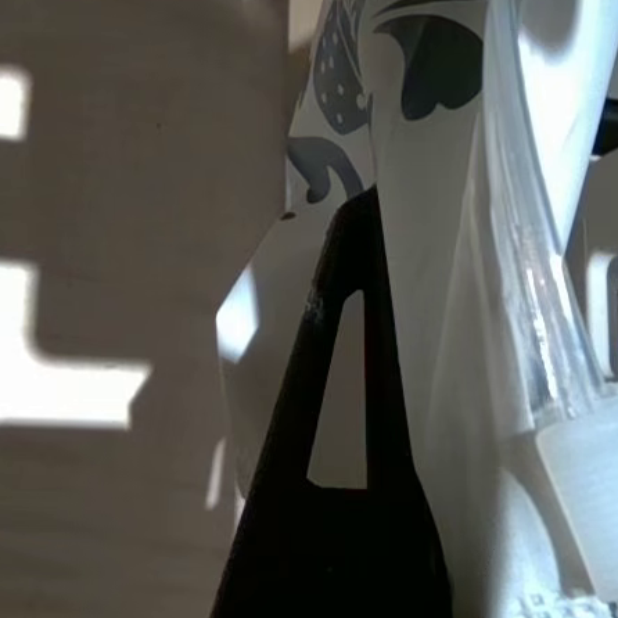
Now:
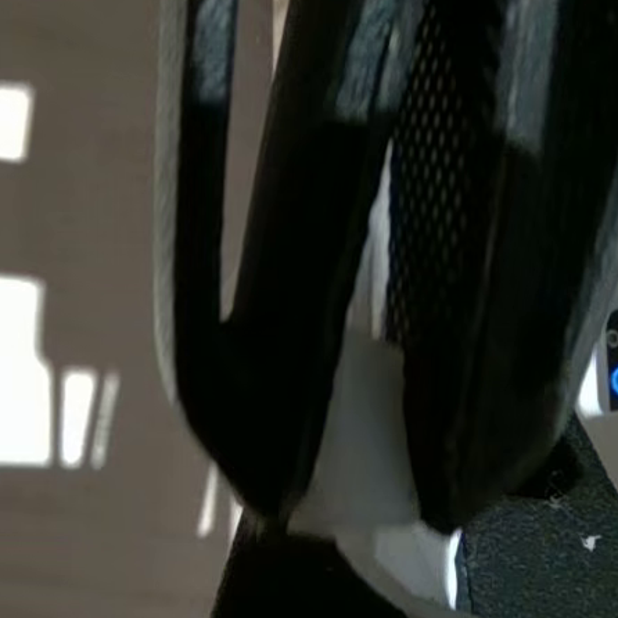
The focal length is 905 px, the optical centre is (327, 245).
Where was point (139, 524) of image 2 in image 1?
[146, 482]
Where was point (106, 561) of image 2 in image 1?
[113, 519]
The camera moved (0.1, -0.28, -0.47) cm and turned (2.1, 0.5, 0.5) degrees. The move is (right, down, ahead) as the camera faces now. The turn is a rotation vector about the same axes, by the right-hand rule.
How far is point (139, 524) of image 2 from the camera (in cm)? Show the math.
In image 1: (146, 482)
Lens distortion: small
With the camera's turn undone = (146, 482) rotated by (-2.1, -0.5, -0.5) degrees = (138, 520)
Parallax in y = 520 − 524 = -4 px, too small to triangulate
Estimated depth ≈ 26.3 cm
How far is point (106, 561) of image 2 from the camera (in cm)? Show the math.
In image 1: (113, 519)
Lens distortion: small
With the camera's turn undone = (113, 519) rotated by (-2.1, -0.5, -0.5) degrees = (105, 558)
Parallax in y = 558 − 561 = -3 px, too small to triangulate
Estimated depth ≈ 25.6 cm
